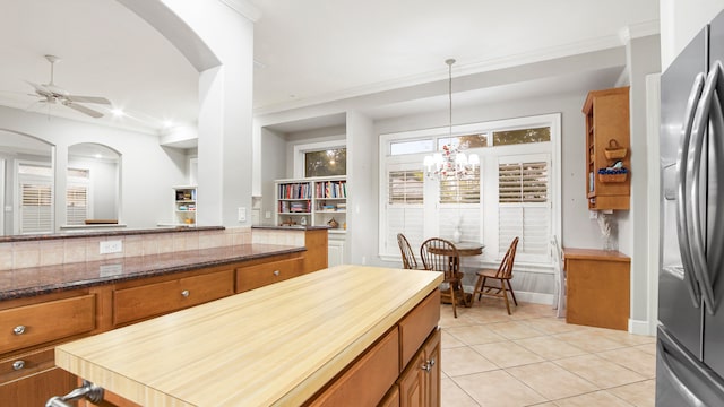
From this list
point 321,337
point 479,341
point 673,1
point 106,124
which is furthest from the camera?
point 106,124

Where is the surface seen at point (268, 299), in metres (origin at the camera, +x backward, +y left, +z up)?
(-1.03, 0.29, -0.30)

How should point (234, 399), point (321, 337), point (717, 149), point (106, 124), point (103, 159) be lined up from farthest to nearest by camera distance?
point (103, 159) → point (106, 124) → point (717, 149) → point (321, 337) → point (234, 399)

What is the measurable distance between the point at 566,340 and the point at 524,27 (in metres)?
2.95

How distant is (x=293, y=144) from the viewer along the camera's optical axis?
241 inches

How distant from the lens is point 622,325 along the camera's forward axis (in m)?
3.20

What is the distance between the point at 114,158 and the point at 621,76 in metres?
10.9

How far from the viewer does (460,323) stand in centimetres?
344

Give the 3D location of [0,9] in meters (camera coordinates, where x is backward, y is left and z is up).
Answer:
(-2.86, 3.10, 1.66)

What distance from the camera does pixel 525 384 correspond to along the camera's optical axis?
88.7 inches

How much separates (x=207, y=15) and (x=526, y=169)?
3862mm

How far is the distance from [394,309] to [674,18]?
60.0 inches

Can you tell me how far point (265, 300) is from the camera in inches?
40.0

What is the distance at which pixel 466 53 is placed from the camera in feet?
12.2

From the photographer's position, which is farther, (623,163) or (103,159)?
(103,159)

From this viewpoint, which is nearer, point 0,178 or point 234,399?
point 234,399

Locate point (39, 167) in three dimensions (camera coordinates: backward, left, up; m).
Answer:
(-7.57, 7.34, 0.81)

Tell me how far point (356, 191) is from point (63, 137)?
5.28 m

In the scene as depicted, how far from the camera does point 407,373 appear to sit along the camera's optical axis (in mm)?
1036

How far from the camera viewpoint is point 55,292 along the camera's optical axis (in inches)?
48.0

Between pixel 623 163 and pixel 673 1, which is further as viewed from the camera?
pixel 623 163

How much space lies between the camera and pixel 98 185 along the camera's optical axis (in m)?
8.82

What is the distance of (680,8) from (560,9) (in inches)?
80.5
